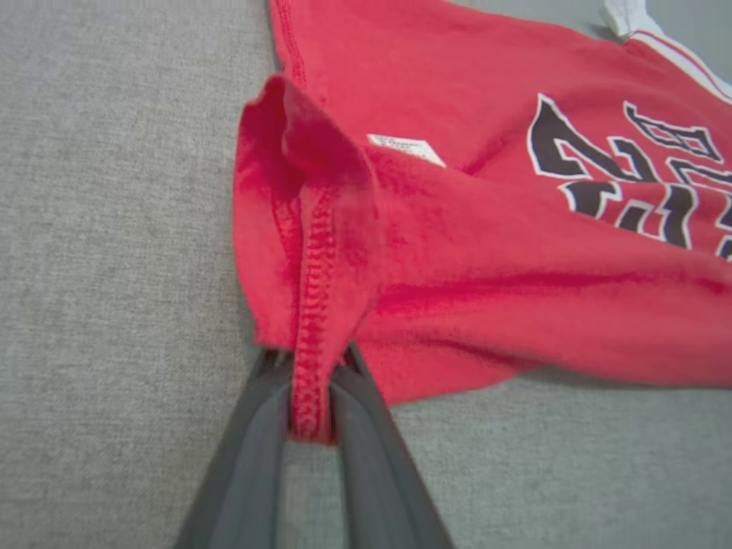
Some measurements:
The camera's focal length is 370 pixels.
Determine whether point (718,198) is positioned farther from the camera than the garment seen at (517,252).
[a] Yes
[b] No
a
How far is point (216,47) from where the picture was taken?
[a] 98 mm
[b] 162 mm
b
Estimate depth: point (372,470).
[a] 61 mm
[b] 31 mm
a
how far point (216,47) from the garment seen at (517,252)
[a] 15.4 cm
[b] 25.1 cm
a
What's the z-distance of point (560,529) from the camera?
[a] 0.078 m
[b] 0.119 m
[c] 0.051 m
b
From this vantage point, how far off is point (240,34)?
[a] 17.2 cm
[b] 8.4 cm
a
